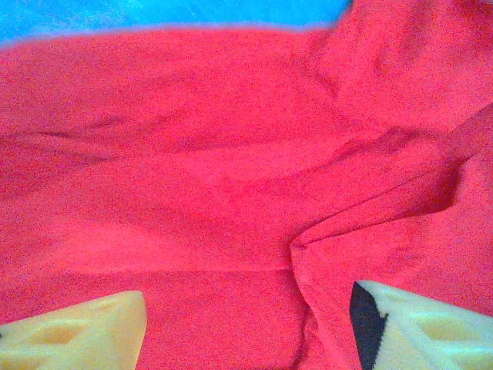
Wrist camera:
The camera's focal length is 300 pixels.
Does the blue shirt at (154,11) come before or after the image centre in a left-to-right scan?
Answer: before
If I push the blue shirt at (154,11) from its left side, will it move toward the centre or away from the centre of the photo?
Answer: toward the centre
